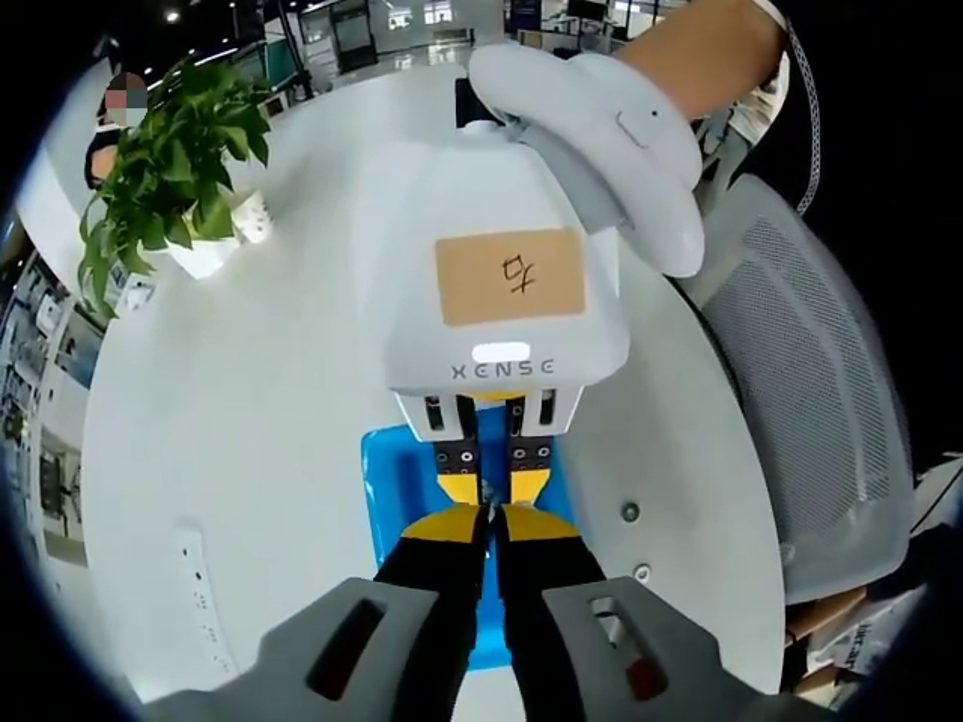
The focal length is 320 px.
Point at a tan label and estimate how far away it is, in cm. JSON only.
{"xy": [519, 274], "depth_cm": 5.1}
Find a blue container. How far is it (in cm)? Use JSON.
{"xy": [402, 492], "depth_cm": 21.8}
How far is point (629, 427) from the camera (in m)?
0.241
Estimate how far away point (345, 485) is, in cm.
22.6
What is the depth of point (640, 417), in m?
0.244
